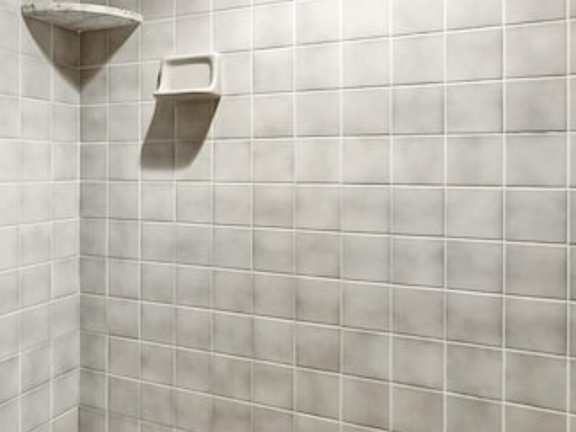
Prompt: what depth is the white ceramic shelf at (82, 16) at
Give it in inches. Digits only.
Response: 66.2

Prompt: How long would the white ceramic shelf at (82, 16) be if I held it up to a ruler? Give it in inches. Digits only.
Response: 11.0

